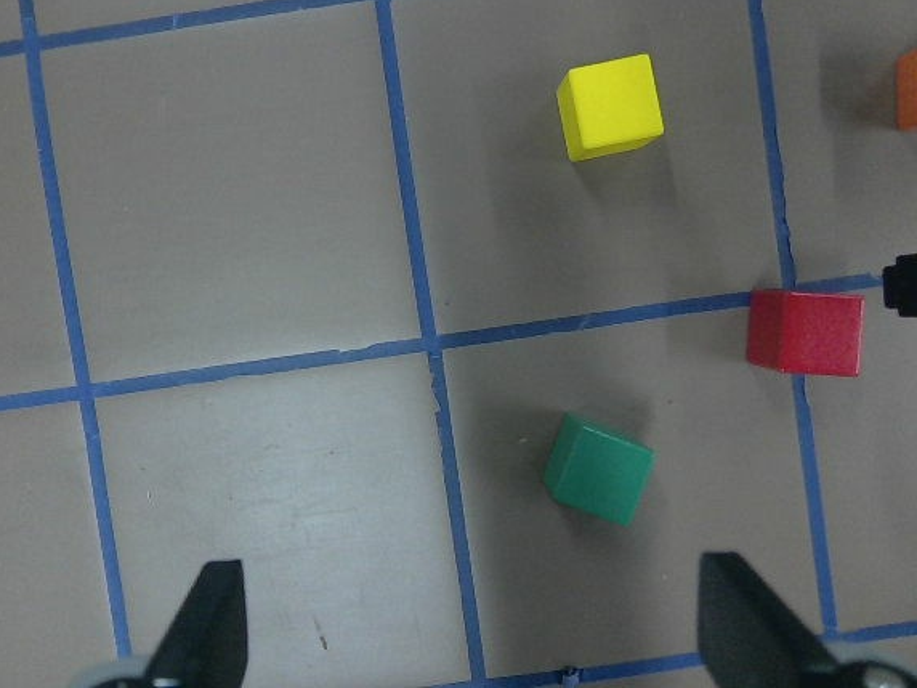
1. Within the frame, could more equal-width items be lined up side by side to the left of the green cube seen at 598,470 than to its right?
yes
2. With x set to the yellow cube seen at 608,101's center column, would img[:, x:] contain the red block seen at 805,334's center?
yes
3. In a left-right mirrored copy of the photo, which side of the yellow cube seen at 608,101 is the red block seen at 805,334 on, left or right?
left
